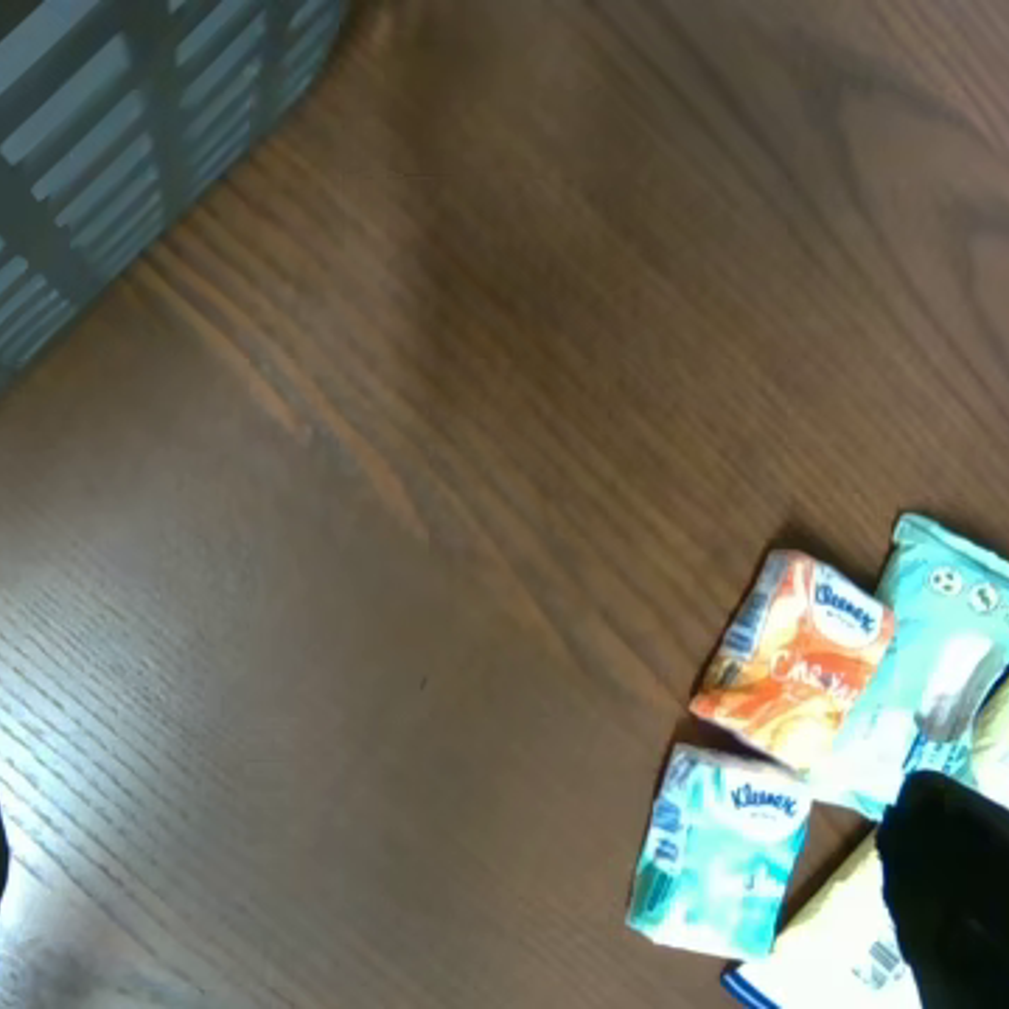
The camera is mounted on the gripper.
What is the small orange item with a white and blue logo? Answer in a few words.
A pack of Kleenex tissues
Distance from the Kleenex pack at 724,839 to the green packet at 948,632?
Approximately 12.1 cm.
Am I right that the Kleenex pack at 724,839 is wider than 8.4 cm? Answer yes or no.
no
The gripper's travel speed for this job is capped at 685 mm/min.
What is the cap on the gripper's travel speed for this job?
The travel speed is capped at 685 mm/min.
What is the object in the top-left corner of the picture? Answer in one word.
Basket
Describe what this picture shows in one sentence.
A brown wooden surface seen from above, with several small packets at the lower right, part of a grey slotted plastic basket at the upper left, and dark gripper parts at the edges.
